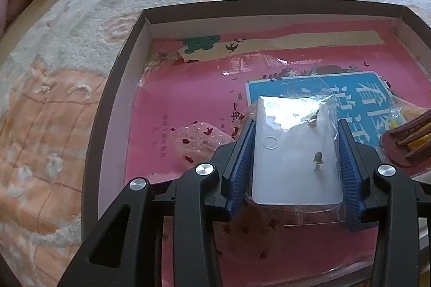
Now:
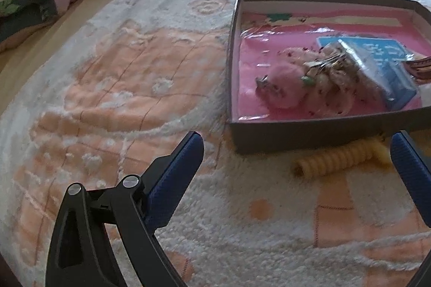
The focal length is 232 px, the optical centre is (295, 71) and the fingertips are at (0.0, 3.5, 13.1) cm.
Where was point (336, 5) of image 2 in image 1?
[287, 18]
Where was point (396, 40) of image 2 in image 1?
[374, 72]
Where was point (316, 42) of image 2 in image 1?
[245, 94]
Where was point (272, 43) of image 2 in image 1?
[177, 97]
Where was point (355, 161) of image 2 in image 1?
out of view
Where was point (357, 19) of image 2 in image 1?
[316, 37]
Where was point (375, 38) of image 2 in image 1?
[342, 73]
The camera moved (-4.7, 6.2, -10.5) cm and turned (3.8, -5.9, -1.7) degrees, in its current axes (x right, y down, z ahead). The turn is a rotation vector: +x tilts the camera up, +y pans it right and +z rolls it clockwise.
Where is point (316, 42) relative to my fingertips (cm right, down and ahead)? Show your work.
Same point in image 1: (245, 94)
Lens distortion: small
Corrected for the turn = (245, 94) rotated by (-3.8, 5.9, 1.7) degrees = (268, 108)
Parallax in y = 108 - 42 = 66 px
Pixels from centre = 108 - 71 = 37 px
Depth = (focal length · move down - pixels from centre · move ahead) / parallax = (232 · 6.2 - 37 · (-10.5)) / 66 = (1438.4 - (-388.5)) / 66 = 1826.9 / 66 = 27.7 cm
Right of the camera = (x - centre x) · depth / focal length = (316 - 295) · 27.7 / 232 = 2.5 cm
Down from the camera = (y - centre y) · depth / focal length = (42 - 71) · 27.7 / 232 = -3.5 cm
From the fingertips = (right, down, depth) - fingertips = (2.5, -3.5, 27.7) - (0.0, 3.5, 13.1) = (2.5, -7.0, 14.6) cm
Would closing now pinch that exact spot? no
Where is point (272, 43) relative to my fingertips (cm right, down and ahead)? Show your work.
Same point in image 1: (177, 97)
Lens distortion: too large to triangulate
Depth by eye ≈ 27.3 cm
Right of the camera = (x - centre x) · depth / focal length = (272 - 295) · 27.3 / 232 = -2.7 cm
Down from the camera = (y - centre y) · depth / focal length = (43 - 71) · 27.3 / 232 = -3.3 cm
From the fingertips = (right, down, depth) - fingertips = (-2.7, -3.3, 27.3) - (0.0, 3.5, 13.1) = (-2.7, -6.8, 14.2) cm
Would closing now pinch that exact spot? no
